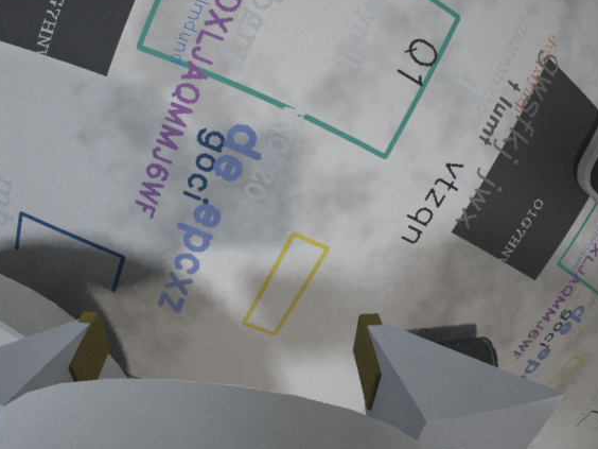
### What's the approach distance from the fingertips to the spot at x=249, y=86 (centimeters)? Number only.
5.2

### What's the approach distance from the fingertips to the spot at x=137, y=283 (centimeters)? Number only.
5.0

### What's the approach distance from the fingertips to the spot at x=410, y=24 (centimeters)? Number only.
5.3

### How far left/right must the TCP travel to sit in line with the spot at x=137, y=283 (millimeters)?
left by 42

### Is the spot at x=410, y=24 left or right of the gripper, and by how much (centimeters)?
right by 5.7

